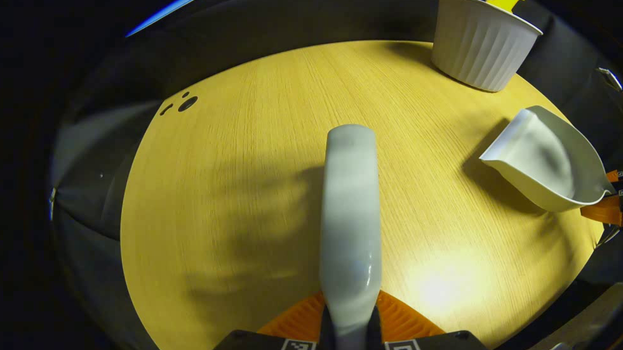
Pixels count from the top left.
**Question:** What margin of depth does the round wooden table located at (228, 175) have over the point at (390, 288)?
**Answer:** 7.6 centimetres

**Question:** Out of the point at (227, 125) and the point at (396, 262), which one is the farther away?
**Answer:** The point at (227, 125)

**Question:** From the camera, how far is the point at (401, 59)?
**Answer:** 26.9 centimetres

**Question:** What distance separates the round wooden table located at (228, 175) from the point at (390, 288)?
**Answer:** 19.4 centimetres

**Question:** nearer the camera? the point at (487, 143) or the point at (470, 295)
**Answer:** The point at (470, 295)

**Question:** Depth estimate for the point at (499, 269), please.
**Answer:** 10.9 centimetres

